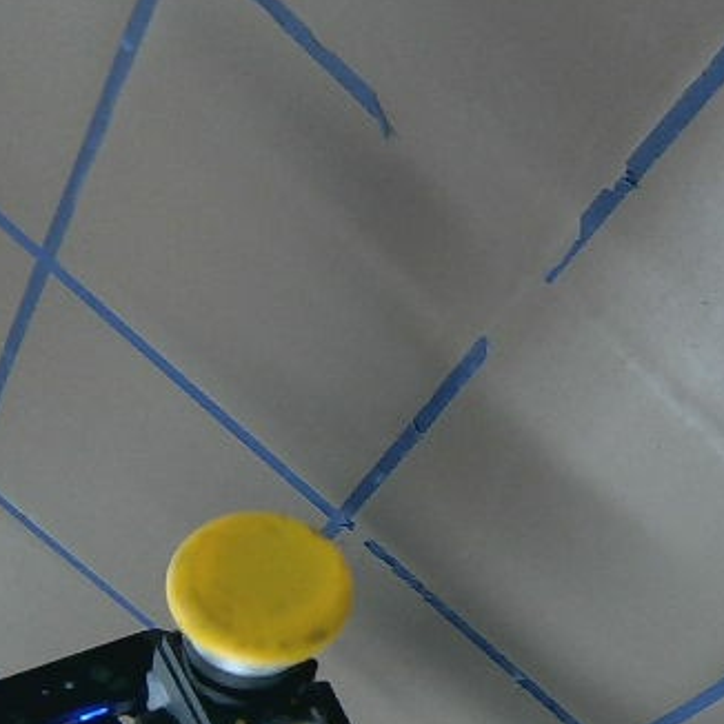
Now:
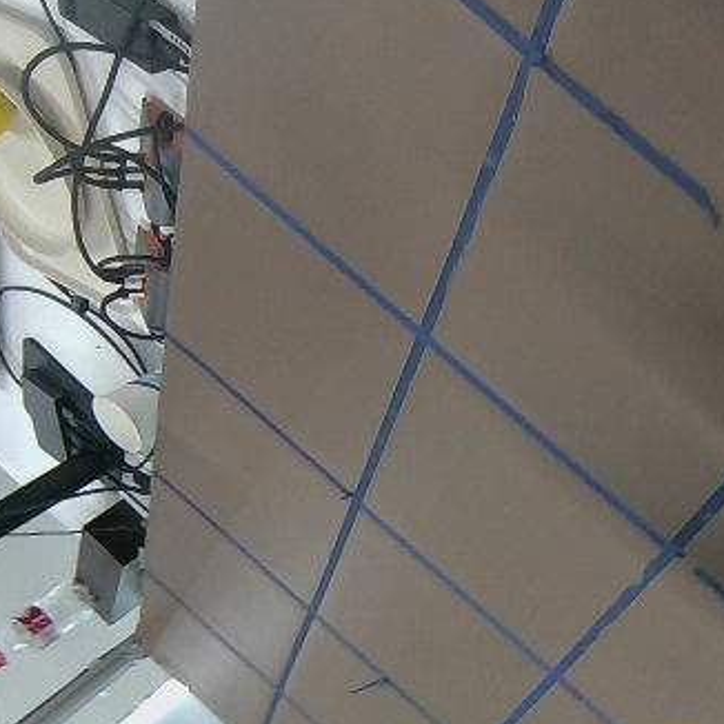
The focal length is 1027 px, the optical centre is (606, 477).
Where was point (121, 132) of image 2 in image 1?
out of view
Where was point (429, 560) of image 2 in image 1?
[57, 540]
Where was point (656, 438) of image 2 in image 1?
[321, 388]
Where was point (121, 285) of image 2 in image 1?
out of view
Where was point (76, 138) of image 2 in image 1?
out of view
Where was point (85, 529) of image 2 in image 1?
out of view
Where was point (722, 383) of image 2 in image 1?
[395, 323]
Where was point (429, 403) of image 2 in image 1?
[54, 345]
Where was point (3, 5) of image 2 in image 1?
out of view
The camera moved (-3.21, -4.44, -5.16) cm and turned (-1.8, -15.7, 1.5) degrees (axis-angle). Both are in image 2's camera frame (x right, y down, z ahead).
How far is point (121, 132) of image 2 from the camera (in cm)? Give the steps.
Same point in image 1: out of view, so can't triangulate
Estimated depth ≈ 88.6 cm
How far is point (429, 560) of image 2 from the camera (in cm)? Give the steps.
Same point in image 1: (57, 540)
Lens distortion: small
Without the rotation = (57, 540) rotated by (1.8, 15.7, -1.5) degrees = (381, 512)
Parallax in x = 381 - 429 = -48 px
Pixels from centre = 381 - 606 = -225 px
Depth = (focal length * move right - pixels from centre * move ahead) / parallax = (1027 * (-3.21) - (-225) * (-5.16)) / (-48) = (-3296.67 - 1161) / (-48) = -4457.67 / (-48) = 92.9 cm
